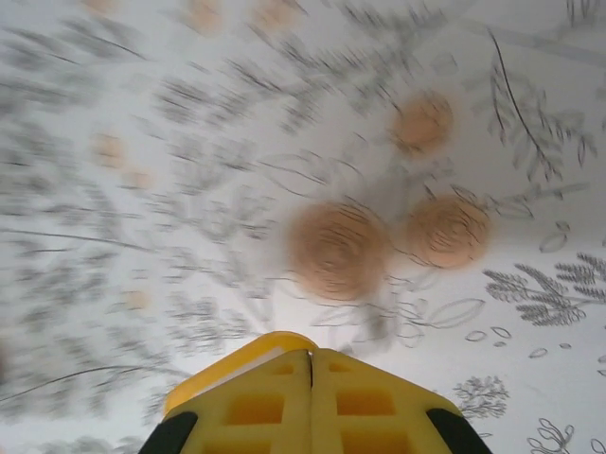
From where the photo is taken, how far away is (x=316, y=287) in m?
0.147

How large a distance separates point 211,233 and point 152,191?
3.2 centimetres

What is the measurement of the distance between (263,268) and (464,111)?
0.094 m

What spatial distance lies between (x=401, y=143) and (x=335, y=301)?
0.212 feet

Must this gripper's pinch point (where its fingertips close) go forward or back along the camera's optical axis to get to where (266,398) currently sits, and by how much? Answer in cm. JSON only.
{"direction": "back", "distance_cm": 2.3}

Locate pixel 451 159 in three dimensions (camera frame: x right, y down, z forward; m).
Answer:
(0.050, -0.023, 0.128)

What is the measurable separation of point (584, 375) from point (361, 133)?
11.6cm

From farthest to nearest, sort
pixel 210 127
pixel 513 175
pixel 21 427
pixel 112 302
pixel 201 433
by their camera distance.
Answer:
pixel 21 427 → pixel 112 302 → pixel 210 127 → pixel 513 175 → pixel 201 433

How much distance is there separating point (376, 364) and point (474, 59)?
0.381 ft

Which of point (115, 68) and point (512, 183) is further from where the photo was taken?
point (115, 68)

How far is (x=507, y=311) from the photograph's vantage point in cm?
13.1

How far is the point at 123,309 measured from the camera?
0.171 metres

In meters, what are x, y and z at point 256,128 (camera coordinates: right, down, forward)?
(-0.019, -0.038, 0.142)

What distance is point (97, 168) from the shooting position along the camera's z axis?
162mm

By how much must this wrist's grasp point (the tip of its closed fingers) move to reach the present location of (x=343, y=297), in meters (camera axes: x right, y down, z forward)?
(0.013, -0.008, 0.052)

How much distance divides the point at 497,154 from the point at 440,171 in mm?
19

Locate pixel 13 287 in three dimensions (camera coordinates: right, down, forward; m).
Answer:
(-0.147, 0.030, 0.184)

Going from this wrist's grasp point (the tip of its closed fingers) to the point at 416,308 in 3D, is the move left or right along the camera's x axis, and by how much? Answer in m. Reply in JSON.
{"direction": "right", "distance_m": 0.040}

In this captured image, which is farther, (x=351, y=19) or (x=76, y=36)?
(x=76, y=36)

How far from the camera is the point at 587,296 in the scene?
0.124 metres

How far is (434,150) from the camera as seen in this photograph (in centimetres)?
12.9

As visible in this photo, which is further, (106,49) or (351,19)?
(106,49)

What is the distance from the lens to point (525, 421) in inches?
5.34

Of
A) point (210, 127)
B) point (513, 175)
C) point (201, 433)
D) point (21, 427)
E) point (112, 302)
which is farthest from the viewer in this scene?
point (21, 427)

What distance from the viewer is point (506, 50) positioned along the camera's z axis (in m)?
0.119

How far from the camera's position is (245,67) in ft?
0.458

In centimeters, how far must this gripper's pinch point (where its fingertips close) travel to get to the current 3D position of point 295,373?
1.8
